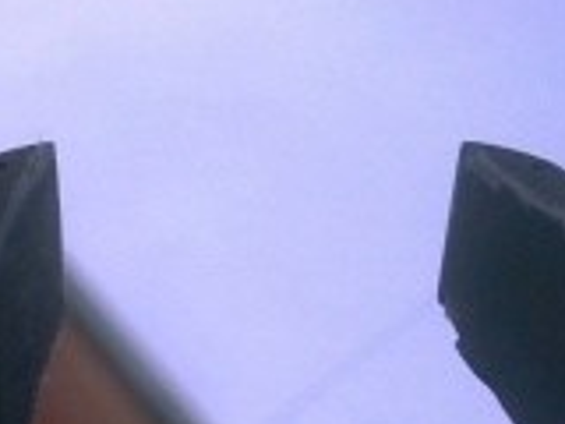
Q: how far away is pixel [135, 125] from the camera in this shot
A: 31.6 cm
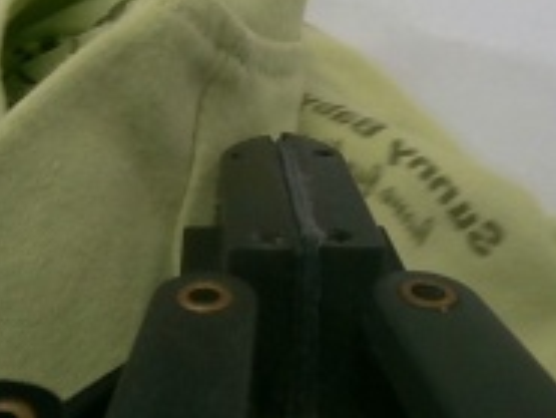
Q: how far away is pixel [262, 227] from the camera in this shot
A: 8.5 cm
